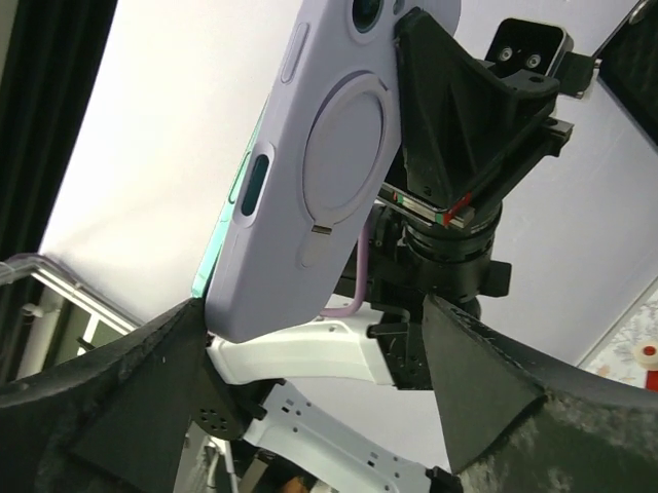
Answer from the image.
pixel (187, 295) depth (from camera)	33.4 inches
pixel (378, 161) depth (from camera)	6.9 inches
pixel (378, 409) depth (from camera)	31.8 inches
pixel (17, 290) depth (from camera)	103.9 inches
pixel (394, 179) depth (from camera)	8.5 inches
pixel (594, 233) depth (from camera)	25.8 inches
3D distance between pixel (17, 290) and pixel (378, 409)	106.7 inches
